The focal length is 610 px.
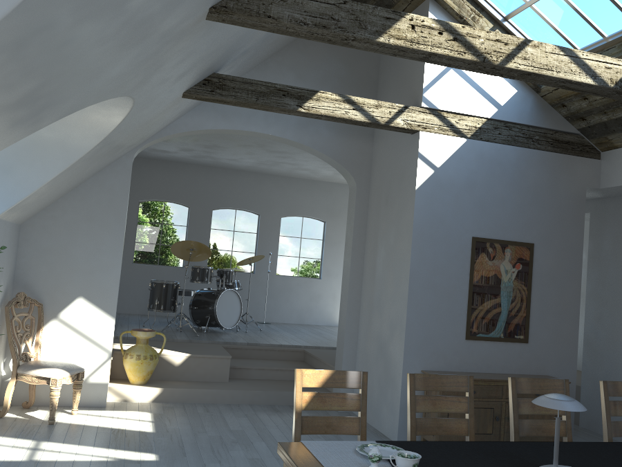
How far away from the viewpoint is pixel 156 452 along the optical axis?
508cm

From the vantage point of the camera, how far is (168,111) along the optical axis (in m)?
5.92

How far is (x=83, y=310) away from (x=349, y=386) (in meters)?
3.69

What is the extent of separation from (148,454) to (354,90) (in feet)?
15.1

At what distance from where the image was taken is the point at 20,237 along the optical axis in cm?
627

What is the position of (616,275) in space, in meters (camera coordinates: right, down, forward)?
(3.55, 0.48, 7.10)

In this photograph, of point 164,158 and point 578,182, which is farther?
point 164,158

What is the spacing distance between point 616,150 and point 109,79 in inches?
211

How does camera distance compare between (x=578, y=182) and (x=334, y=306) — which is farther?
(x=334, y=306)

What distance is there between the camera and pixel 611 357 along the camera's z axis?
7.05 meters

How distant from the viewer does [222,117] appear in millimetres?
6883

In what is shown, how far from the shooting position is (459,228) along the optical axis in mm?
6244

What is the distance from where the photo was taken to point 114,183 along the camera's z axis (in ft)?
21.5

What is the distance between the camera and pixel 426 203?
615 cm

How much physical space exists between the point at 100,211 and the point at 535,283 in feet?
15.3

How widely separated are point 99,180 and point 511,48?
171 inches

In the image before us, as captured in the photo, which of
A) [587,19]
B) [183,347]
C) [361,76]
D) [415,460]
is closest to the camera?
[415,460]

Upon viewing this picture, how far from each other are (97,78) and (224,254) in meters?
8.76

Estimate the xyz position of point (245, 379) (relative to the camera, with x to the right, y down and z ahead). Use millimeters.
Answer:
(-827, 1847, 7797)

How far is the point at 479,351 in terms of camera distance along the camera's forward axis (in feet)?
20.5

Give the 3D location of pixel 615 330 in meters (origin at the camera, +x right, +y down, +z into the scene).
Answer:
(3.50, 1.11, 7.04)

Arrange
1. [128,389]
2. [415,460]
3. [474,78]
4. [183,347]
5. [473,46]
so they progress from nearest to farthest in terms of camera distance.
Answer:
[415,460] < [473,46] < [474,78] < [128,389] < [183,347]
